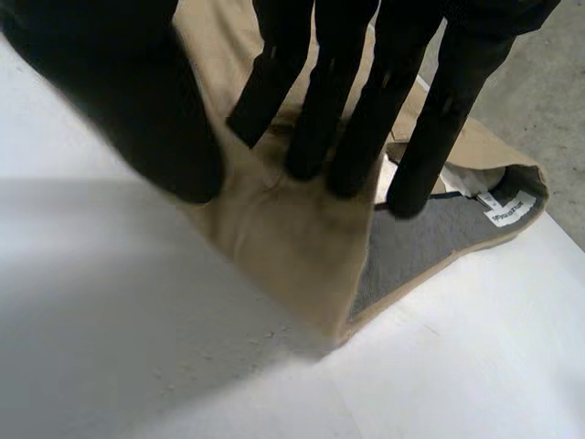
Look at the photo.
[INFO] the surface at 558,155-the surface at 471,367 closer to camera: the surface at 471,367
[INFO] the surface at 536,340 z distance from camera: 22 cm
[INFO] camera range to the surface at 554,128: 51 cm
